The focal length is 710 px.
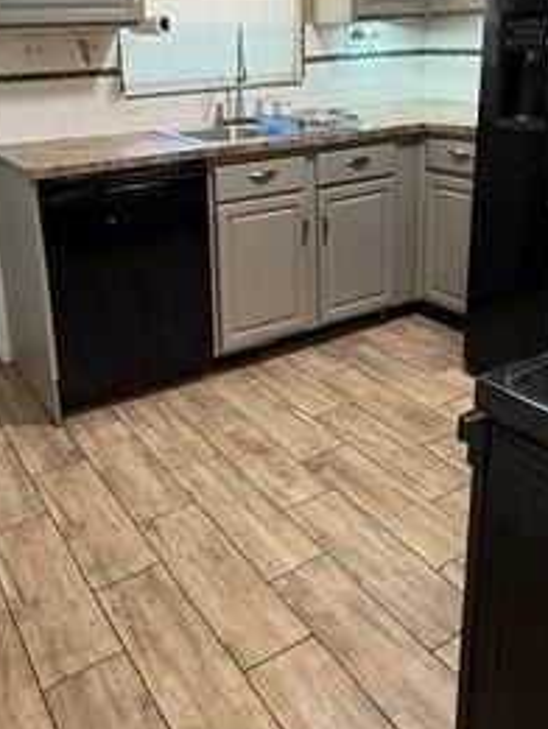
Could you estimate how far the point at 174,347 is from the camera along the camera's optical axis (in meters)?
2.77

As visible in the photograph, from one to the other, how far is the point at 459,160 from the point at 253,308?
1.08 m

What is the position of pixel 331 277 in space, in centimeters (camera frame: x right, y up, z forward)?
(24, 41, 308)

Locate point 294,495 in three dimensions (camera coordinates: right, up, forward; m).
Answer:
(0.05, -0.36, 2.26)

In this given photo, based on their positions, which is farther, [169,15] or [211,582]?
[169,15]

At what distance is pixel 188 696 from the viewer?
65.5 inches

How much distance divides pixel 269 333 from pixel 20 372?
3.42 ft

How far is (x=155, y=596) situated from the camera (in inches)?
75.1

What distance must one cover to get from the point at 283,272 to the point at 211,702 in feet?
5.51

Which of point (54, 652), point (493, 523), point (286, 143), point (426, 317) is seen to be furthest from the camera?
point (426, 317)

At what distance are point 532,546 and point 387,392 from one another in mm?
1999

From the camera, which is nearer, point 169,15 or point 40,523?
point 40,523

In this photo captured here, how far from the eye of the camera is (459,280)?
3.16 m

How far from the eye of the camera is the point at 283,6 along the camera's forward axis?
3.24m

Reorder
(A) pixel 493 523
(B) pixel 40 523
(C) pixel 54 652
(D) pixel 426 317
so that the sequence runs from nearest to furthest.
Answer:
(A) pixel 493 523
(C) pixel 54 652
(B) pixel 40 523
(D) pixel 426 317

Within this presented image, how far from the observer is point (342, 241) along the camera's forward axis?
305 centimetres

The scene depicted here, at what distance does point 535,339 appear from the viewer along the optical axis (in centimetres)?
262

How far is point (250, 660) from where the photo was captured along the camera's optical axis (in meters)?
1.75

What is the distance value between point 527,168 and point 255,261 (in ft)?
3.47

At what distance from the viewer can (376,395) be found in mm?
2812

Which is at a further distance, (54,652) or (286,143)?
(286,143)

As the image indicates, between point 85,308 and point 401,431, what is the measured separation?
118 cm

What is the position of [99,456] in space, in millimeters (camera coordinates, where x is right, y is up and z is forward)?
(-592, -275, 2446)
